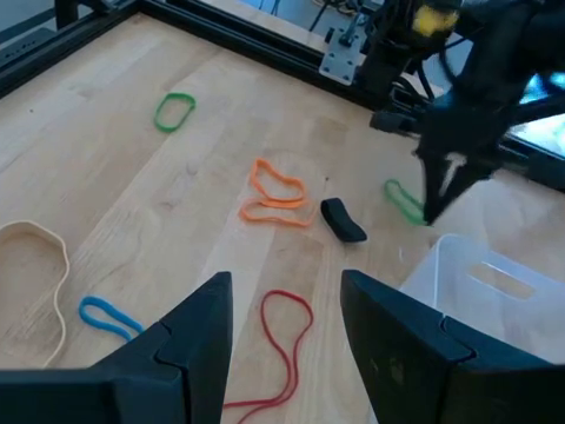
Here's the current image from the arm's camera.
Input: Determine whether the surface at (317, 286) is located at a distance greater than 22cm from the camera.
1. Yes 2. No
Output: 1.
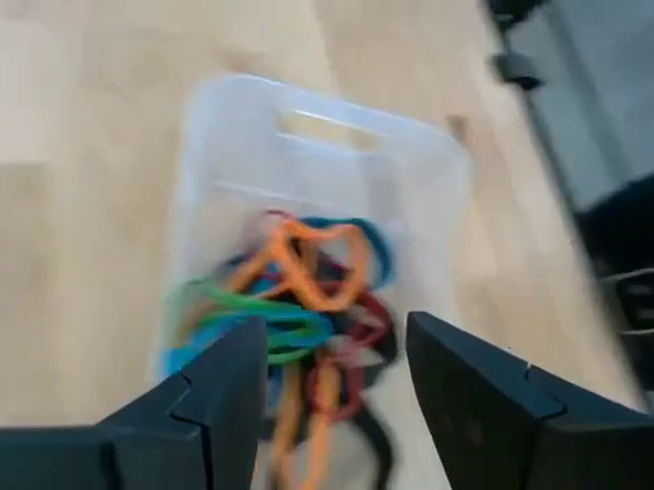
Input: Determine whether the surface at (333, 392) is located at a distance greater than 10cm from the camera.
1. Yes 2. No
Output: 1.
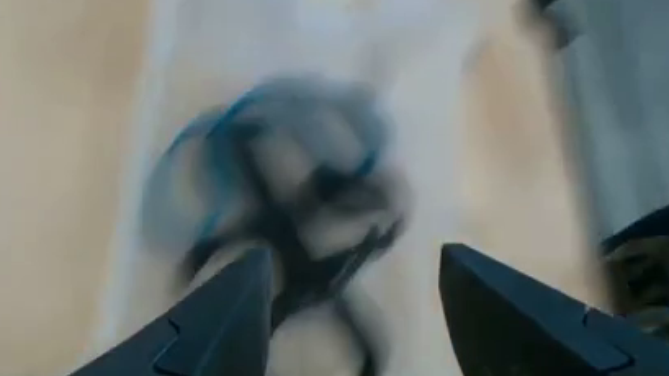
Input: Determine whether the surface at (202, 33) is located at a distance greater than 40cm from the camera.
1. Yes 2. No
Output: 2.
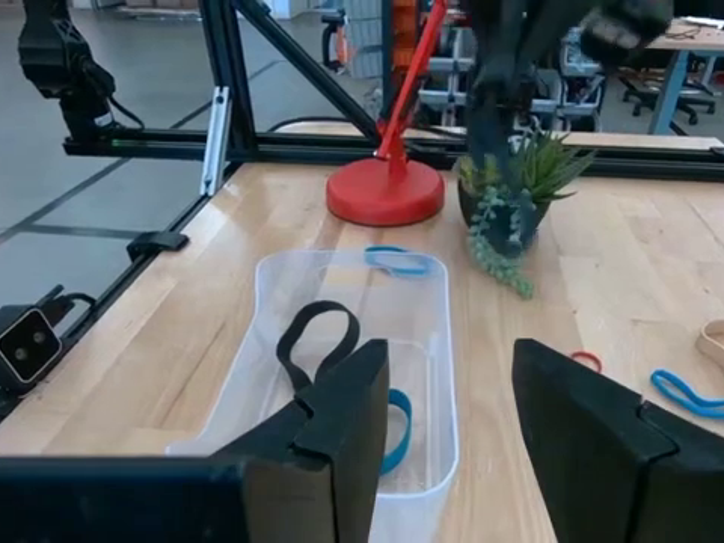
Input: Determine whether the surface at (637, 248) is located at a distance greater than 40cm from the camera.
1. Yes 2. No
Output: 1.
